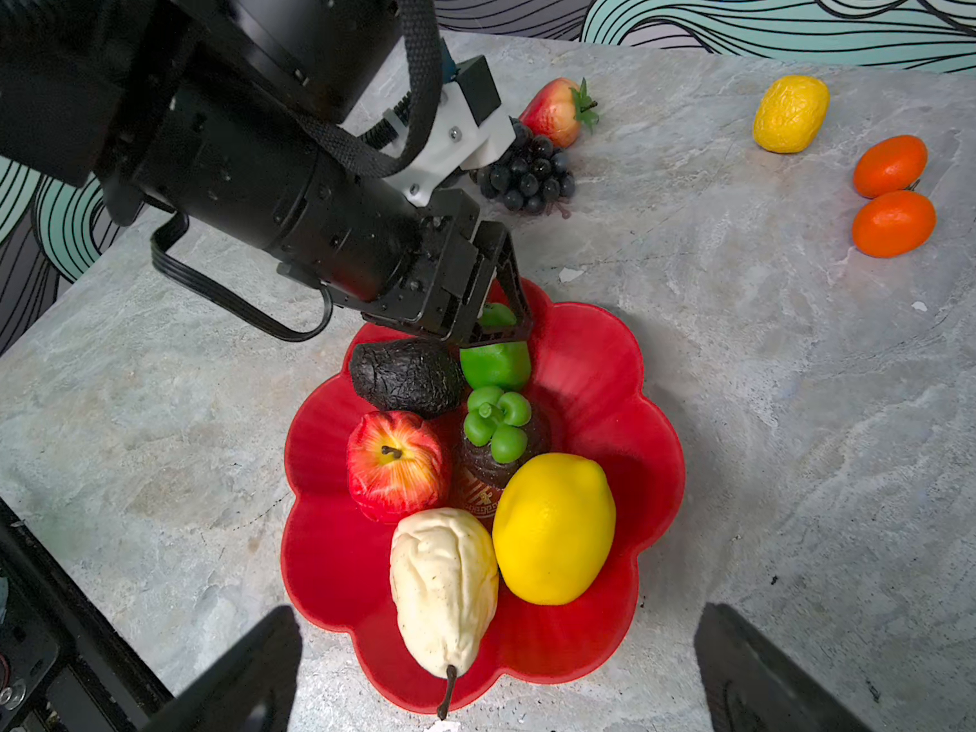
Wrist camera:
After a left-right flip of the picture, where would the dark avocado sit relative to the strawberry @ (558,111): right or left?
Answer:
right
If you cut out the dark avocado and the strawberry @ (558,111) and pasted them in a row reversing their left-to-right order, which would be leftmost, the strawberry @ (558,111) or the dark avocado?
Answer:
the strawberry
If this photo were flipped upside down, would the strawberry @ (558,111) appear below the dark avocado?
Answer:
yes
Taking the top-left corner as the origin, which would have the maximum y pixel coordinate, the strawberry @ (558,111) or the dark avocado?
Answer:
the dark avocado
